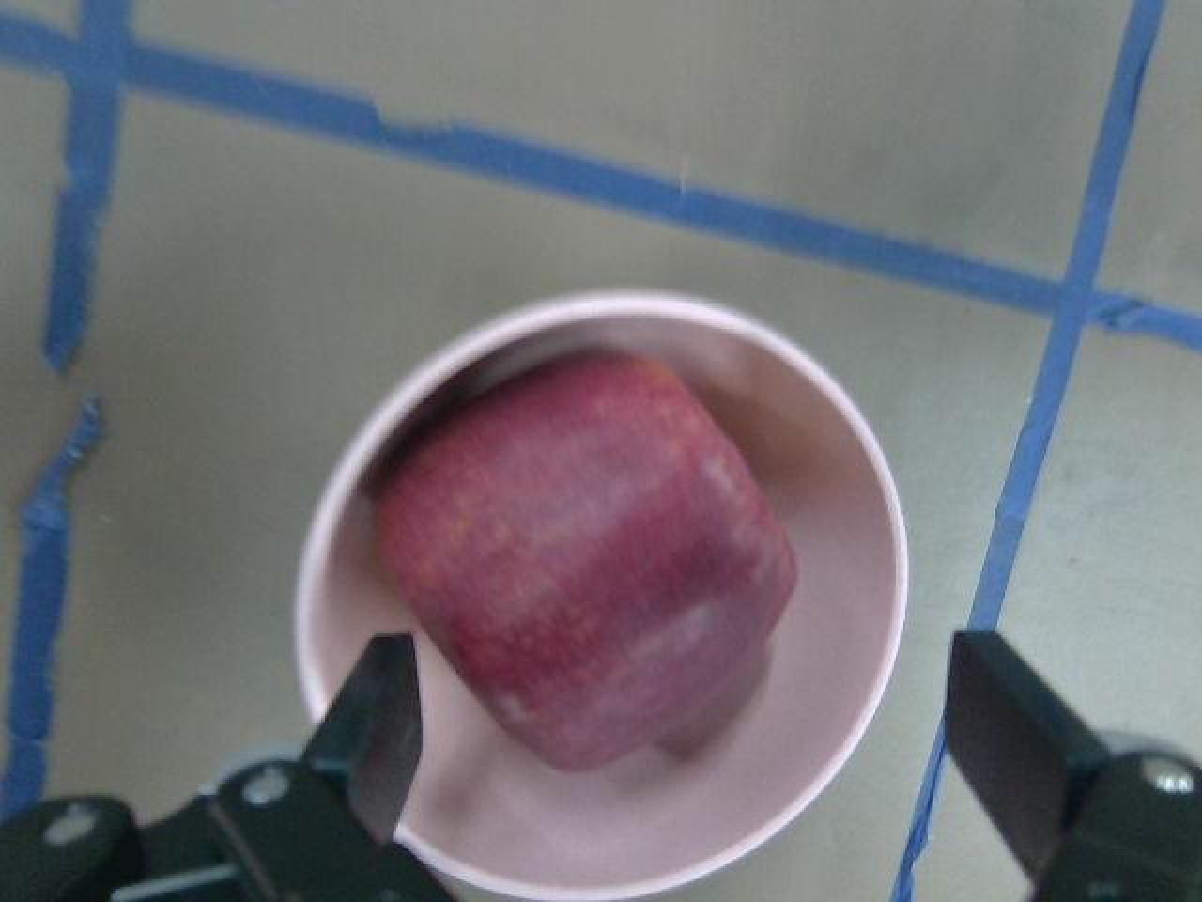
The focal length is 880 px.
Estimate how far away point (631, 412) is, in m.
0.158
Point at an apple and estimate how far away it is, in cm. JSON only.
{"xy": [586, 545], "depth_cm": 15.1}
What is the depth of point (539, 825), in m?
0.187
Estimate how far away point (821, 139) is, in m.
0.217
